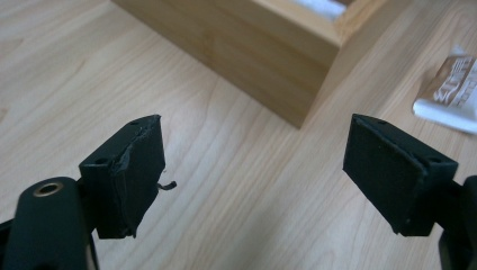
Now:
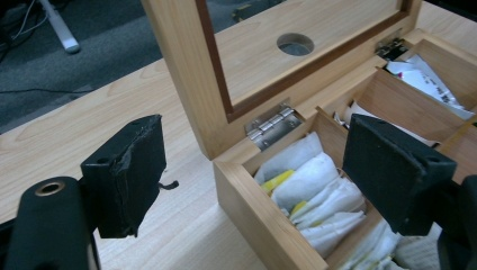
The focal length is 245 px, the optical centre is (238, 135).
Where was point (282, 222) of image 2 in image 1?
out of view
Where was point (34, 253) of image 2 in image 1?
on the gripper
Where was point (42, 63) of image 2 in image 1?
out of view
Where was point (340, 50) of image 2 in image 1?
out of view
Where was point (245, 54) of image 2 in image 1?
out of view
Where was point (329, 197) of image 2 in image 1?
out of view
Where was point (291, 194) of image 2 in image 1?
out of view
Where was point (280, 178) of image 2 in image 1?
out of view
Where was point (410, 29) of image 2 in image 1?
out of view
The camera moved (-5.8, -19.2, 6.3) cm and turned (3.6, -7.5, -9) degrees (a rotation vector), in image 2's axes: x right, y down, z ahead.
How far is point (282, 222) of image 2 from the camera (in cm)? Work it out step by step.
In image 1: out of view, so can't triangulate
Depth ≈ 12.3 cm
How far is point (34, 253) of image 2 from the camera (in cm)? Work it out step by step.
In image 1: it moves with the camera, so can't triangulate
Depth ≈ 4.5 cm
